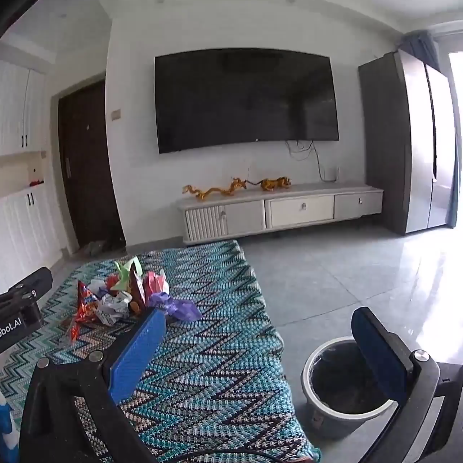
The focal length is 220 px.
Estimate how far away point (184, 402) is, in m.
0.210
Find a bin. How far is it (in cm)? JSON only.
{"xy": [343, 394], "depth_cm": 51.2}
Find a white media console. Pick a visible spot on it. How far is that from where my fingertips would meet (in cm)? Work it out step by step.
Where the fingertips would meet: pixel (260, 306), depth ≈ 12.9 cm
White media console: pixel (253, 210), depth ≈ 163.2 cm
Forward = object depth - fingertip depth = 163.2 - 12.9 = 150.3 cm
Right of the fingertips ≈ -3.9 cm
Down from the fingertips ≈ -29.7 cm
Distance = sqrt(forward^2 + right^2 + down^2) = sqrt(150.3^2 + (-3.9)^2 + (-29.7)^2) = 153.3 cm
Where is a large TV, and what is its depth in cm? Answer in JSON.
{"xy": [219, 96], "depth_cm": 143.6}
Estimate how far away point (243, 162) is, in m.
1.745
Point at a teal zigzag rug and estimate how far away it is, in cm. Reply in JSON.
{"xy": [213, 387], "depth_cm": 23.1}
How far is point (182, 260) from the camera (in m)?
0.561
